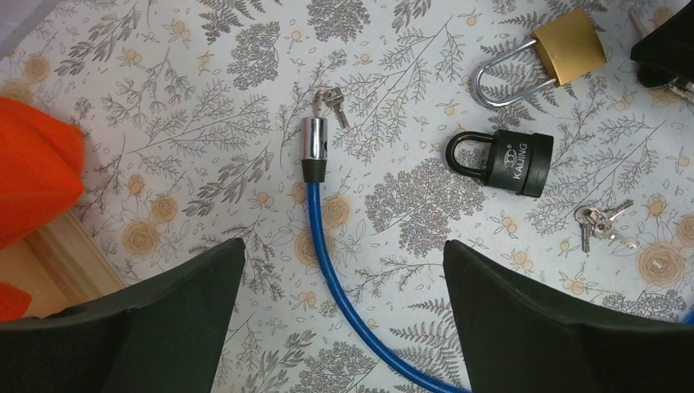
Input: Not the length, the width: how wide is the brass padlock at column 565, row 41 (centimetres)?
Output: 4.7cm
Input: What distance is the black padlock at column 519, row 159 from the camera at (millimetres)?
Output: 308mm
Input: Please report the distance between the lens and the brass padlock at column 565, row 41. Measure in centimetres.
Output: 31.3cm
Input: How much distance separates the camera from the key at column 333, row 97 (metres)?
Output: 0.345m
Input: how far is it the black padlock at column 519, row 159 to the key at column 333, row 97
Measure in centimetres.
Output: 18.1cm
